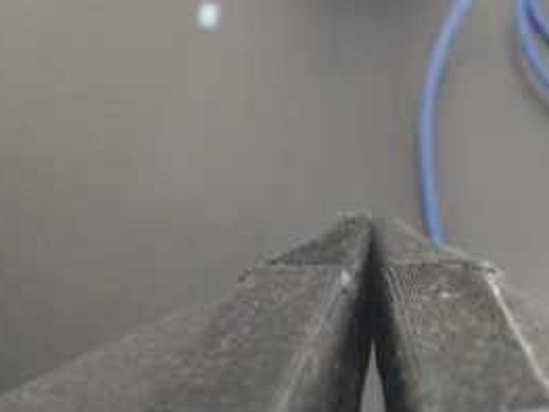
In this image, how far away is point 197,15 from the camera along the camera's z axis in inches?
23.46

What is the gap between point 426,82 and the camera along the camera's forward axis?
21.83 inches

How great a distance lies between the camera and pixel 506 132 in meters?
0.535

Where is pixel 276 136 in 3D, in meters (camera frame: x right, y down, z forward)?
(0.001, -0.028, 0.533)

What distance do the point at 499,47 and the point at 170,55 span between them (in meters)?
0.143

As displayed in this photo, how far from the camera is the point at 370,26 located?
0.585 metres

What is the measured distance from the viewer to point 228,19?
592 mm

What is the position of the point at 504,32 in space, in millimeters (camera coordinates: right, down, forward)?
(102, -77, 586)

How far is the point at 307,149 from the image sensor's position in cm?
52.6

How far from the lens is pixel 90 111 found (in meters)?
0.549

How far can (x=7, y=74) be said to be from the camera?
1.866ft

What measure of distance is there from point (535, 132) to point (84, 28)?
0.203 metres

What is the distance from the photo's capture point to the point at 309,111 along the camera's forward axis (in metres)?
0.543

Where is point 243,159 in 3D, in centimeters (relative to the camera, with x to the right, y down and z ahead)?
(-1.2, -1.8, 52.2)
